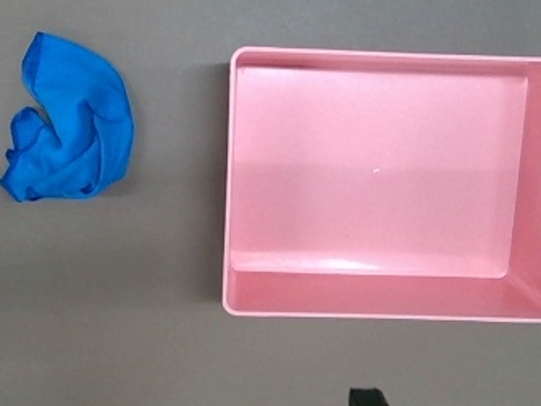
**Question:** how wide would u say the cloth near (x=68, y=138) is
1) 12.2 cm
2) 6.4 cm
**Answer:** 1

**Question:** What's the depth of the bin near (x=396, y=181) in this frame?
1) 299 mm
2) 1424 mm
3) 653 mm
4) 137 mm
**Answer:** 3

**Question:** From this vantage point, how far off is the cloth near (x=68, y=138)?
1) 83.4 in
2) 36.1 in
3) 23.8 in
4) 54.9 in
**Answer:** 3

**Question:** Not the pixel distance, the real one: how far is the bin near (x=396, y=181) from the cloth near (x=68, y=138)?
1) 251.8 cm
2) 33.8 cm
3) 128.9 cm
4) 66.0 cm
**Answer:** 2

